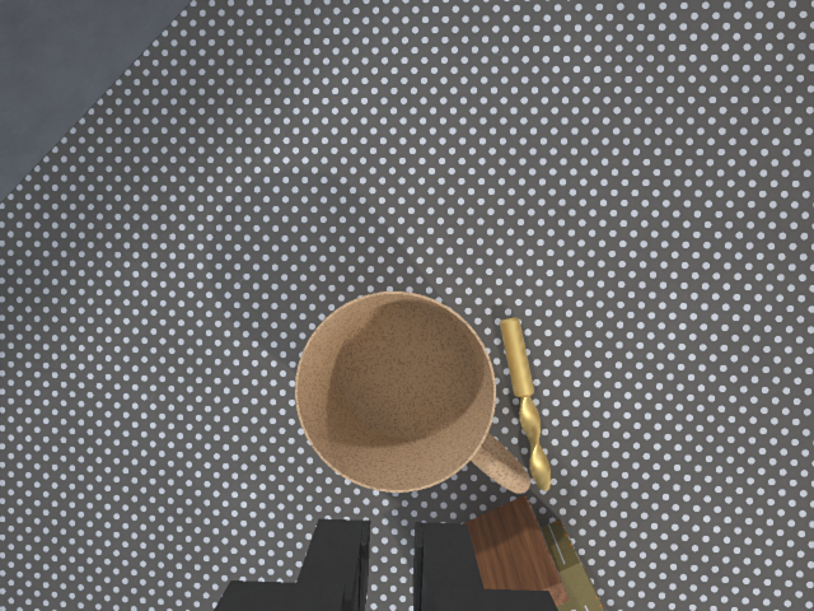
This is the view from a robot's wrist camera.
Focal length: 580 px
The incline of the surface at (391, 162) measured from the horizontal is 0 deg.
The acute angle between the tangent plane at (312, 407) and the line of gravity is 3 deg.
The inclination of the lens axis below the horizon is 85 deg.
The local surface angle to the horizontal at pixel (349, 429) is 85 deg.
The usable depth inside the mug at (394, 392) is 7.5 cm.
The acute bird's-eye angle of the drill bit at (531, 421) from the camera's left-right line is 78 deg.
